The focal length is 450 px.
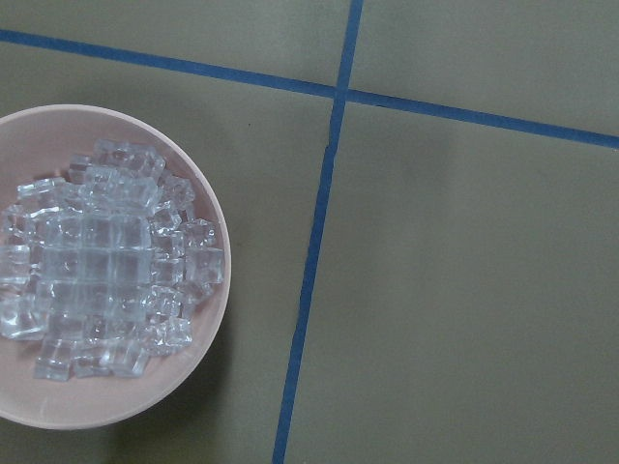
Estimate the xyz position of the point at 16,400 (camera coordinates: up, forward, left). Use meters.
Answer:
(-0.110, 0.289, 0.191)

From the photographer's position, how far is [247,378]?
0.375m

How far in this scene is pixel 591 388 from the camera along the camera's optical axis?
383 millimetres

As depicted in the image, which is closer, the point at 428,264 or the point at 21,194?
the point at 21,194

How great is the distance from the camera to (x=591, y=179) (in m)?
0.384

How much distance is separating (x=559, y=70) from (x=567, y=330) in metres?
0.224

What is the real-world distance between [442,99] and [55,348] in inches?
14.15

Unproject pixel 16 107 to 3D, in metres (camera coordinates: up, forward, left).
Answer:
(0.102, 0.371, 0.245)

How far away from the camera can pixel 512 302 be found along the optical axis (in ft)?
1.253

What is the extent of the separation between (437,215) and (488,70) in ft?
0.433

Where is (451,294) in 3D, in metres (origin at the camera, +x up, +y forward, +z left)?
(-0.054, 0.380, -0.119)

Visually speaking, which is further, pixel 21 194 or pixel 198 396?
pixel 198 396

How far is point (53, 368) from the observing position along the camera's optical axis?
12.49 inches

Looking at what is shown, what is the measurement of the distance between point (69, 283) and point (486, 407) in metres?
0.345

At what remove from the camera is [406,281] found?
1.245ft

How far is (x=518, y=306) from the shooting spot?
0.382 meters

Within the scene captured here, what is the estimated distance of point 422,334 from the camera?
0.380 m

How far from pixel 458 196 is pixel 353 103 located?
119mm

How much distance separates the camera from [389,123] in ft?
1.247

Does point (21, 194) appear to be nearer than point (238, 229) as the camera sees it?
Yes

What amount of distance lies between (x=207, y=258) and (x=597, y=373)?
1.124 feet
